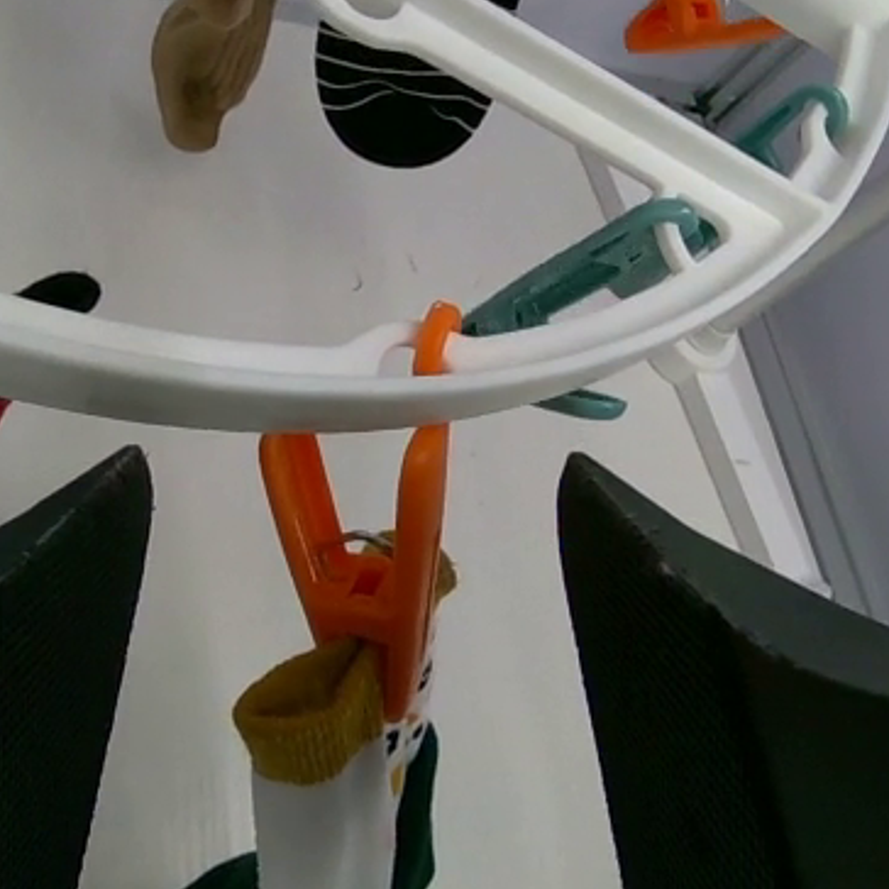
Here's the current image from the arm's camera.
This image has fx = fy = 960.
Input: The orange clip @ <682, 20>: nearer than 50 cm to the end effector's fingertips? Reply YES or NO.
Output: YES
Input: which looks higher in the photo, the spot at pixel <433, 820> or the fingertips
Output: the fingertips
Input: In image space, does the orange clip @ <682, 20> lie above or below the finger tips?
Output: above
